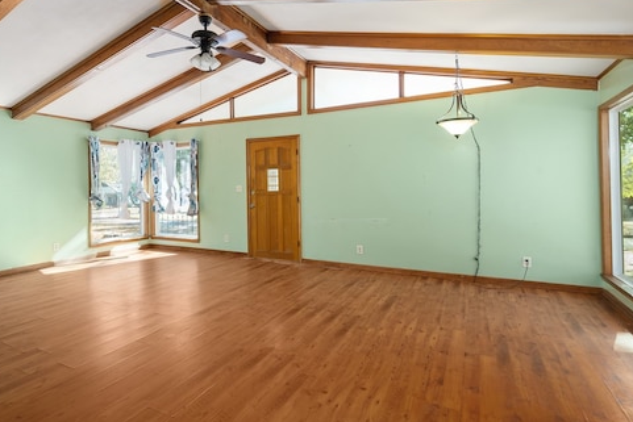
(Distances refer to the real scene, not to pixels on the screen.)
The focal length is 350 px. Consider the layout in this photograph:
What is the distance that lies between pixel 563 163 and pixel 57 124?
711 cm

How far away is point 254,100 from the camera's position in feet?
19.3

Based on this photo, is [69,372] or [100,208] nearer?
[69,372]

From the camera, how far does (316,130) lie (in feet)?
18.0

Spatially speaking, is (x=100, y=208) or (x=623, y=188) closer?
(x=623, y=188)

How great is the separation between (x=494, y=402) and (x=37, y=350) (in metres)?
3.17

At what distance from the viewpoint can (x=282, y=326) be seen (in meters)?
3.19

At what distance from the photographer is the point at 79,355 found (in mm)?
2517

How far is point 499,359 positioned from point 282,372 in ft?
5.13

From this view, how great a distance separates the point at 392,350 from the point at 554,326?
5.29ft

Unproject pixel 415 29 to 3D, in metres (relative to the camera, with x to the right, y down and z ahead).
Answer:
(0.97, -1.83, 3.53)

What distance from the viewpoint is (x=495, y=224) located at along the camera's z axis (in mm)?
4682

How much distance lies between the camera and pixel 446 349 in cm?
291

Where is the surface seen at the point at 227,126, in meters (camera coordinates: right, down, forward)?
(-1.65, -1.54, 6.11)

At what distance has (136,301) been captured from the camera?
3.69 m

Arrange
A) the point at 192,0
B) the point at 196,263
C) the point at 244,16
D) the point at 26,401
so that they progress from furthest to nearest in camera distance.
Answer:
1. the point at 196,263
2. the point at 244,16
3. the point at 192,0
4. the point at 26,401

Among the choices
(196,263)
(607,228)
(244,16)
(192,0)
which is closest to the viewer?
(192,0)

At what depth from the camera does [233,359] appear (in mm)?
2558

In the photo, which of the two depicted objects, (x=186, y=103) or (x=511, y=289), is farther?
(x=186, y=103)

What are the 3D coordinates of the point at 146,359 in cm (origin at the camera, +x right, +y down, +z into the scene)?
(-124, 107, 250)

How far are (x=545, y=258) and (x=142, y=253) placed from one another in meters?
6.26

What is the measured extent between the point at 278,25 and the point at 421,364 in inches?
143

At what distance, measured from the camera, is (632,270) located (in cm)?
403
